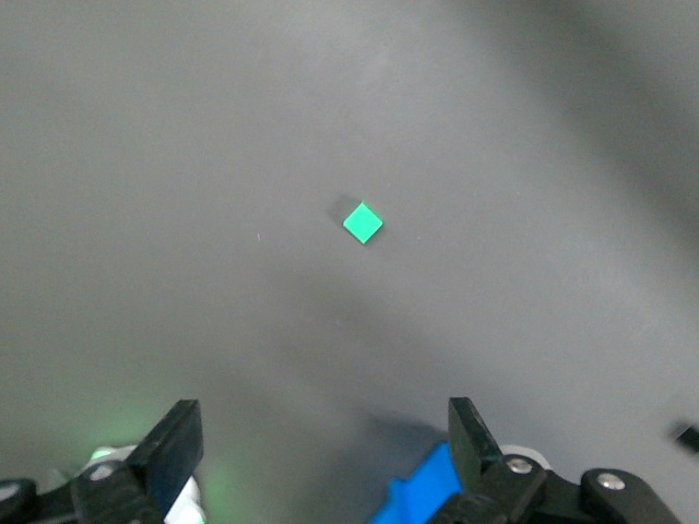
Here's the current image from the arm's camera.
Could you estimate how far pixel (279,64) is from the camera? No need to be exact. Say it as you would aloud.
Fifty-two centimetres
Work out how much farther pixel (523,444) lies from the camera than pixel (454,97) does. No need to be exact. Say it as you would aloud.
Eleven centimetres
Camera-to-pixel (450,322) range? No need to be exact. Say it as you would aloud.
Fifty-nine centimetres
Depth reading at pixel (588,335)? No need to be exact. Say it as you would aloud.
Fifty-nine centimetres
If I'm looking through this camera, how far away is pixel (364,335)? No need to be exact. Say it as you would aloud.
Sixty centimetres
distance camera pixel (157,122)
No need to be exact. Say it as you would aloud.
Fifty-four centimetres
